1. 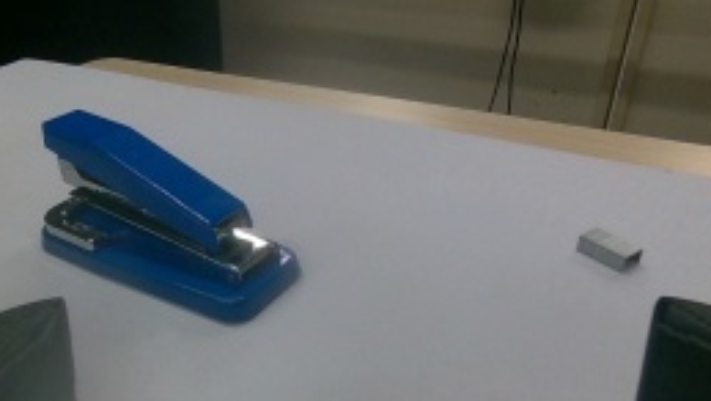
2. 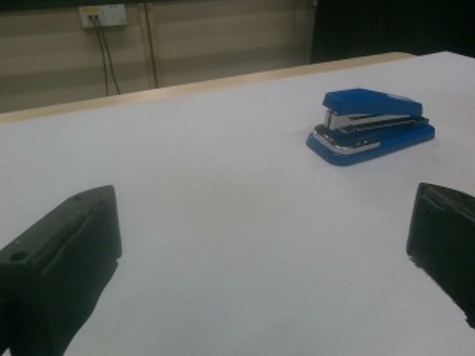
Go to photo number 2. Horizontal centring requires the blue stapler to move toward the left.
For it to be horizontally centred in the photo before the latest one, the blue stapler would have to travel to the right.
